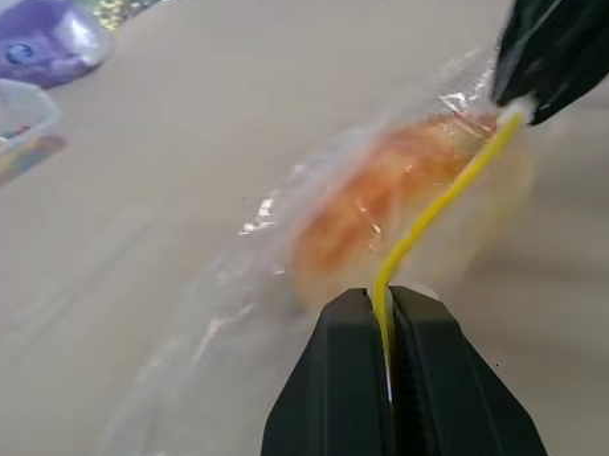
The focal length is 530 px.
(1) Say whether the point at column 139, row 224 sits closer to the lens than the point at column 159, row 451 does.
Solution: no
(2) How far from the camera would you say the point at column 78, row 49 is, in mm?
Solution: 488 millimetres
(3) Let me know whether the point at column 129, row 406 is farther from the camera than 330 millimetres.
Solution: no
